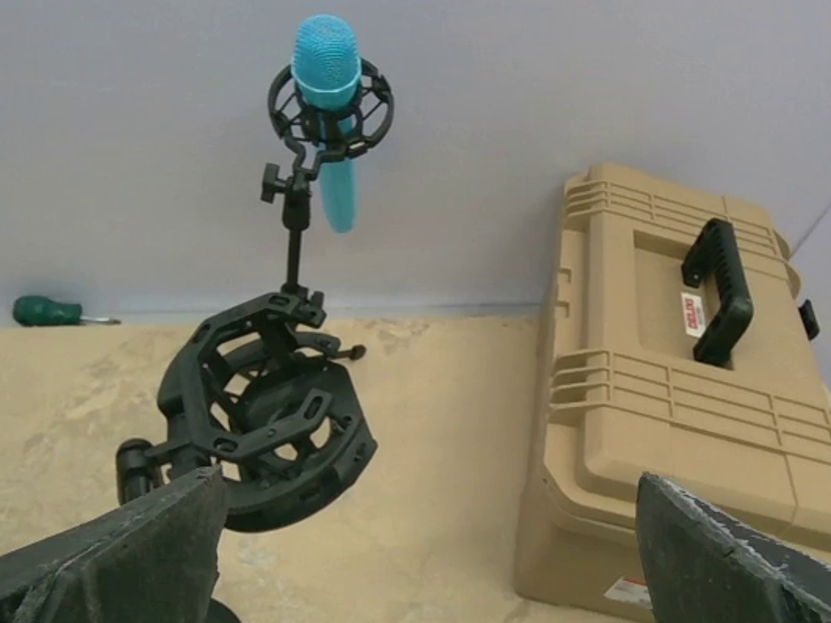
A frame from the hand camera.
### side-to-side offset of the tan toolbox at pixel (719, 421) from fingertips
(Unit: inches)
right by 7.5

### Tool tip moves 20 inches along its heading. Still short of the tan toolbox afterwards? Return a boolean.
false

